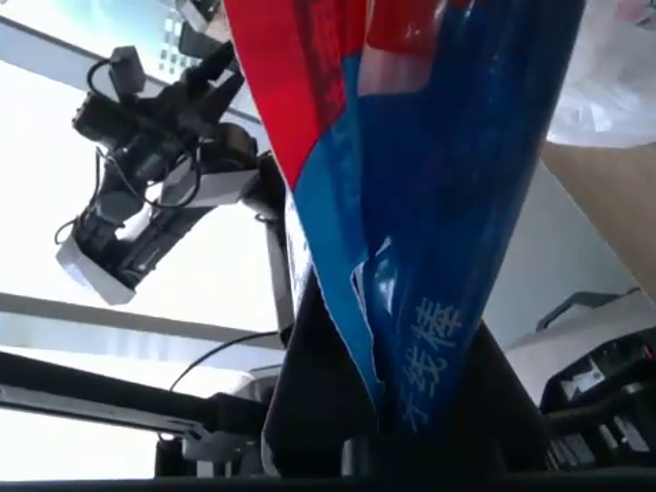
Input: Find the distance between the surface at (622, 212) and the surface at (569, 256). Use centimetres. Round it.
Output: 87
Input: The surface at (104, 116) further away than the surface at (603, 269)?
Output: Nope
Input: Distance of the surface at (107, 122) from the lens? Use centimetres. Round it.
Output: 55
Input: Which is more close to camera, the surface at (622, 212) or the surface at (77, 388)?
Output: surface at (77, 388)
Input: Tell me whether the surface at (649, 334) is closer to the camera than the surface at (569, 256).
Output: Yep
Input: Estimate the real-world distance between the surface at (603, 269) and the surface at (107, 122). Use centimetres. Round it.
Output: 115
